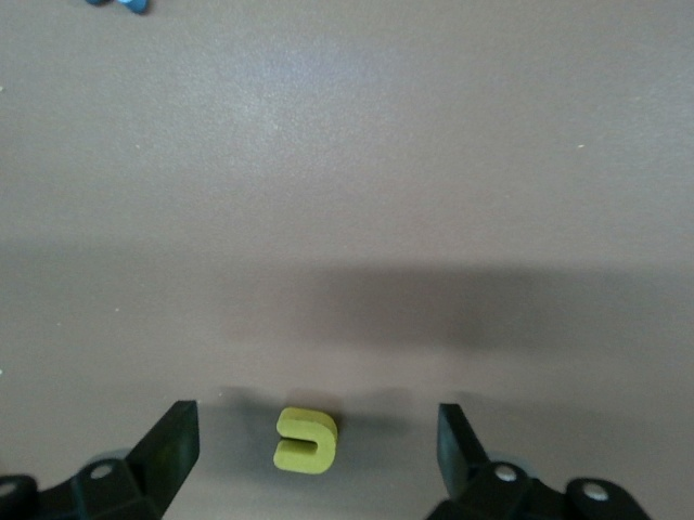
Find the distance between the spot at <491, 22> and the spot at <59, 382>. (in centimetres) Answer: About 22.1 cm apart.
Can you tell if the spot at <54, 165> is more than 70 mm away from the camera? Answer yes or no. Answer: Yes.
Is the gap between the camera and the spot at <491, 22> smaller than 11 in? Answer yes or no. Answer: Yes.
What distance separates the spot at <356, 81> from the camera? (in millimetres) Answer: 150 mm.
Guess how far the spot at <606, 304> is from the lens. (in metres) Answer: About 0.155 m from the camera.
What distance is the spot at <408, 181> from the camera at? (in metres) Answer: The spot at <408, 181> sits about 0.154 m away.
